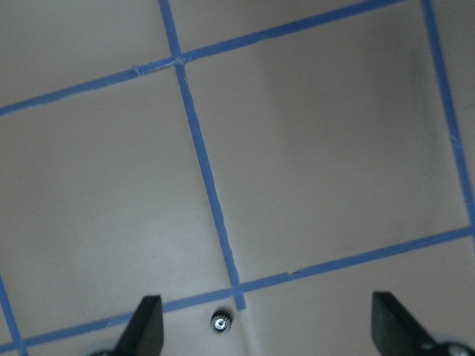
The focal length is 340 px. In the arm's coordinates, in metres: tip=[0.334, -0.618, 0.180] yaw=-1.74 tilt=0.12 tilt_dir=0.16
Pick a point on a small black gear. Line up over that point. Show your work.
Small black gear: pixel (221, 319)
Spot straight below the gripper: (260, 236)
Error right in the picture ≈ -0.043 m
Error up in the picture ≈ -0.086 m
Picture right, in the arm's axes = (cos(yaw), sin(yaw)) = (cos(-1.74), sin(-1.74)) = (-0.168, -0.986)
Picture up, in the arm's axes = (-sin(yaw), cos(yaw)) = (0.986, -0.168)
Move = error right × picture right + error up × picture up = -0.043 × (-0.168, -0.986) + (-0.086) × (0.986, -0.168) = (-0.078, 0.057) m
Goal = tip + move = (0.334, -0.618) + (-0.078, 0.057) = (0.256, -0.561) m
Length of the move = √((-0.078)² + 0.057²) = 0.097 m
Already lined up (within 0.02 m)? 0.097 ≥ 0.02, so no
